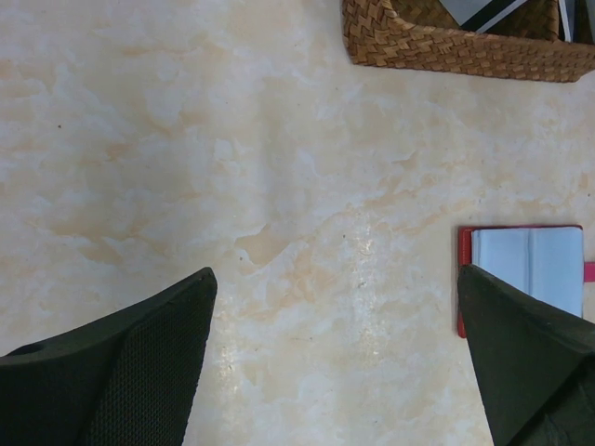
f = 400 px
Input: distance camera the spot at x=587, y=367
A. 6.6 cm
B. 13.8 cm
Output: A
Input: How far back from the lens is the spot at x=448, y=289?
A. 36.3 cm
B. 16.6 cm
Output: A
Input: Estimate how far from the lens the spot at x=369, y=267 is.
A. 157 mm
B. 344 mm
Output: B
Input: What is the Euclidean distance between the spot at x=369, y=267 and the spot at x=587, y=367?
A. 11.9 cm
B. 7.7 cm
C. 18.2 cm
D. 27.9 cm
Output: D
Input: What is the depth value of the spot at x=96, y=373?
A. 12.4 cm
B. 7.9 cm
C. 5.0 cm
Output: B
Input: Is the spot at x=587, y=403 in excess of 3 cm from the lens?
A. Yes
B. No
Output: A
